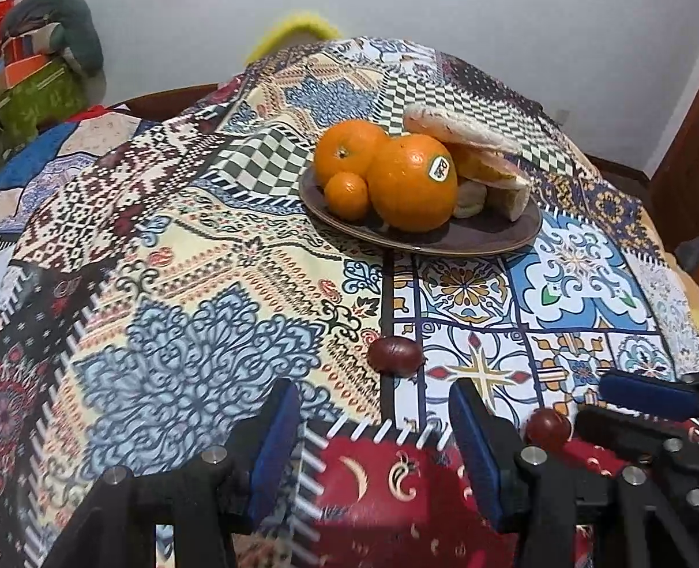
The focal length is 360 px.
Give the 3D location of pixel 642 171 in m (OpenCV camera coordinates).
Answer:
(1.892, -0.768, 1.640)

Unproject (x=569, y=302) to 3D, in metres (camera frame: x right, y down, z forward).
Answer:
(0.151, 0.012, 0.210)

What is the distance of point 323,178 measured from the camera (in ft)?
0.84

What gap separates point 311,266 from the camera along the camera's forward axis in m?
0.21

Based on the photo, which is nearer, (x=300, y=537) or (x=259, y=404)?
(x=300, y=537)

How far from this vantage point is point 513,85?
1315 mm

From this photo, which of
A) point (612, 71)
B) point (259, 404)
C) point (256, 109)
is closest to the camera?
point (259, 404)

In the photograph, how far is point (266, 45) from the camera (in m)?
1.13

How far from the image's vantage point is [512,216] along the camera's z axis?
24.8 centimetres

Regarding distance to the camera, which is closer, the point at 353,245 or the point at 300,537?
the point at 300,537

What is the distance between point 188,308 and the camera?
0.18 m

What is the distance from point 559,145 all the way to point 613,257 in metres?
0.30

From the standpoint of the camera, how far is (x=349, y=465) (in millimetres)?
136

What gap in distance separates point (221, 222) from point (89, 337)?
0.386 ft

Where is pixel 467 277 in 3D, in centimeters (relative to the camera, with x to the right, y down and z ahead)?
(7.8, -0.5, 22.5)

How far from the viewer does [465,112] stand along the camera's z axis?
1.465ft

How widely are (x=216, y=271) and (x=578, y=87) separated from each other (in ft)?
6.13

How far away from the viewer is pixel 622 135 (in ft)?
4.80

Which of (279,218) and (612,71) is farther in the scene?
(612,71)

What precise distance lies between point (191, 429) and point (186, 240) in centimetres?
12.1

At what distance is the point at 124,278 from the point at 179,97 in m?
0.77

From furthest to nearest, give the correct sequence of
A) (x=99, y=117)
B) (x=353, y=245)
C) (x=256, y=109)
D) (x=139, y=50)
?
(x=139, y=50), (x=99, y=117), (x=256, y=109), (x=353, y=245)

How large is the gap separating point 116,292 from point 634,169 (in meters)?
2.54
